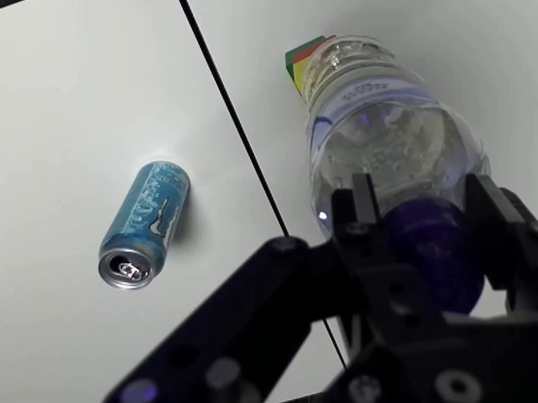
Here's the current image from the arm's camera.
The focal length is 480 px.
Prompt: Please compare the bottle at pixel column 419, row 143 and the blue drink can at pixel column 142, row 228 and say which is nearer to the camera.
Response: bottle

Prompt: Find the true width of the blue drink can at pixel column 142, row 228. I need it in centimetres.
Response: 5.9

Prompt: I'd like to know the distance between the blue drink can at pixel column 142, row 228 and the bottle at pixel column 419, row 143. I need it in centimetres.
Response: 38.8

